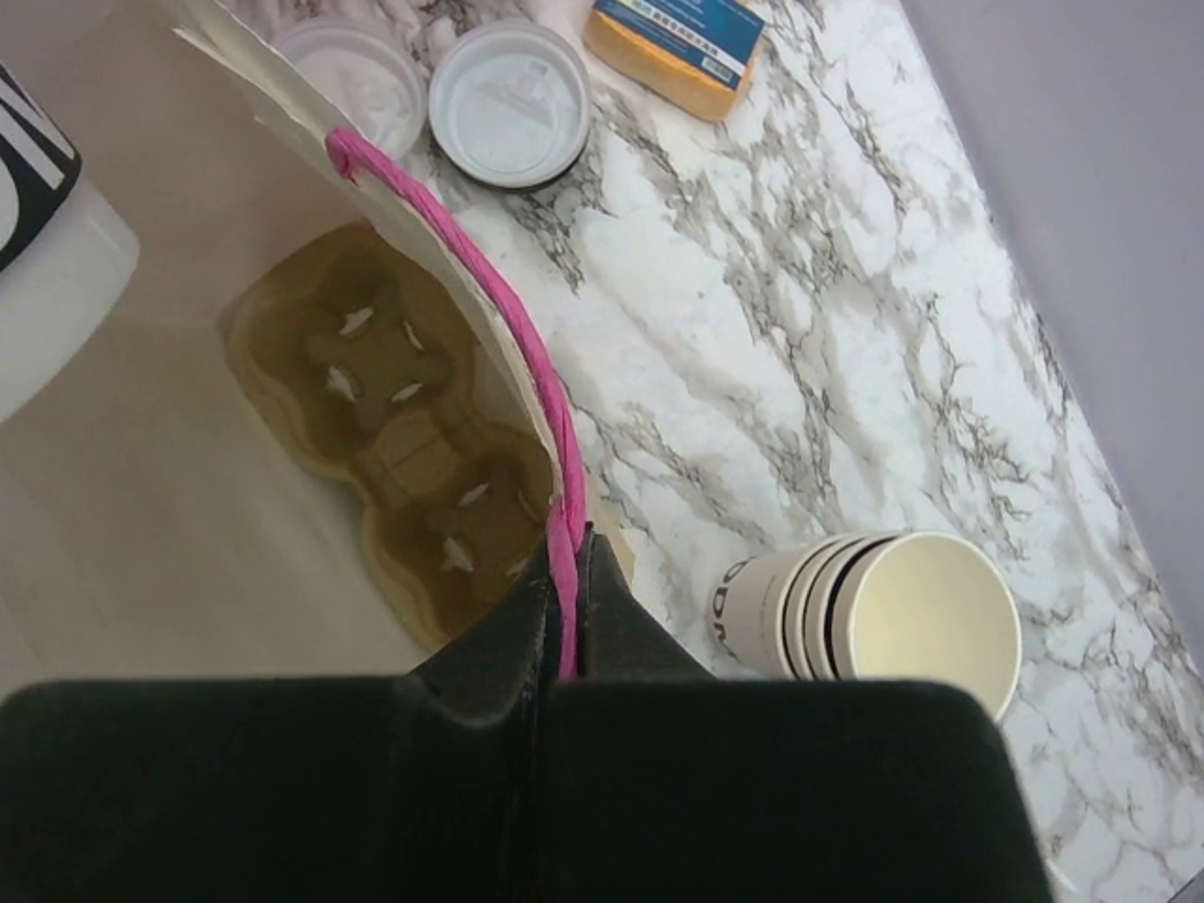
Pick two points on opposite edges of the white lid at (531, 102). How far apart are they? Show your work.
Real size ≈ 8.9 cm
Endpoints: (432, 110), (588, 98)
Apparent size = √((588 - 432)² + (110 - 98)²) = 156 px
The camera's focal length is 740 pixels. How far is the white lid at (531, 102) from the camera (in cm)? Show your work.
Distance = focal length · real size / apparent size = 740 · 8.9 / 156 = 42.2 cm
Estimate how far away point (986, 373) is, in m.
0.531
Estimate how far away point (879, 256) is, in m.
0.516
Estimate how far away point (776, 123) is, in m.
0.504
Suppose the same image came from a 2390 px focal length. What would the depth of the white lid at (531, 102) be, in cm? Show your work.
Distance = focal length · real size / apparent size = 2390 · 8.9 / 156 = 136.4 cm
